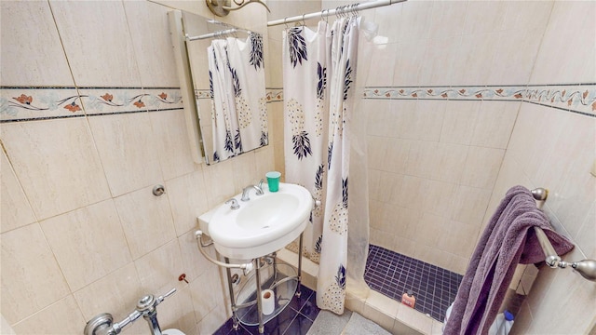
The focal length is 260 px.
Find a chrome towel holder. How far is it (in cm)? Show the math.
Position in the image: (552, 254)
Edge pixels: (532, 190), (593, 281)
Size in the image = √((593 − 532)² + (281 − 190)²) = 110 px
Physical size ≈ 31.5 cm
Distance = focal length × physical size / size in the image = 260 × 31.5 / 110 = 74.5 cm
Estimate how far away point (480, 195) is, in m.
1.85
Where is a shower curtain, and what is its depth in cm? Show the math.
Position in the image: (327, 149)
Edge pixels: (318, 23), (338, 311)
Size in the image = √((338 − 318)² + (311 − 23)²) = 289 px
Physical size ≈ 177.9 cm
Distance = focal length × physical size / size in the image = 260 × 177.9 / 289 = 160.0 cm
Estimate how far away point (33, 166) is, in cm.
90.9
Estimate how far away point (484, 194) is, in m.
1.84
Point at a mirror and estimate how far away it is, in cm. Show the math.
Position in the image: (221, 86)
Edge pixels: (202, 17), (237, 154)
Size in the image = √((237 − 202)² + (154 − 17)²) = 141 px
Physical size ≈ 75.7 cm
Distance = focal length × physical size / size in the image = 260 × 75.7 / 141 = 139.6 cm
